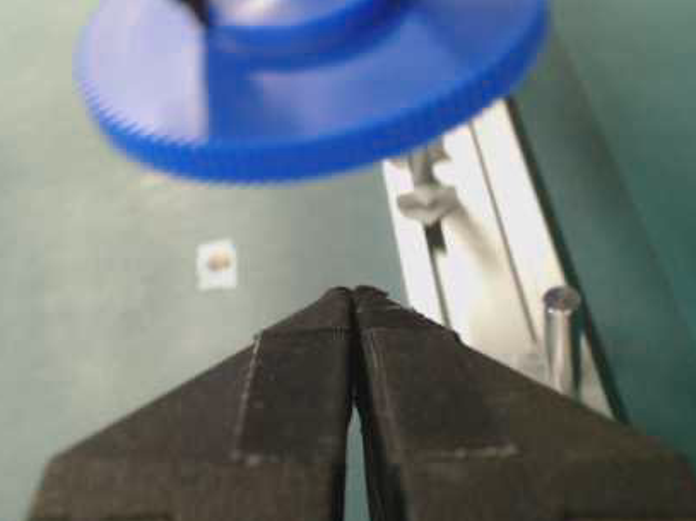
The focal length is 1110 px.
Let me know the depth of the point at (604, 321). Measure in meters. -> 0.429 meters
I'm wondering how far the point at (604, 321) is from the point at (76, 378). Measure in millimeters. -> 213 millimeters
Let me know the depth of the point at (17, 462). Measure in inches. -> 16.7 inches
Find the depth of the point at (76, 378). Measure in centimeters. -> 45.2 centimeters
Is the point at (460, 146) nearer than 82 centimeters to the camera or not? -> yes
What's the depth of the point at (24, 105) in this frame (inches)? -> 23.9 inches
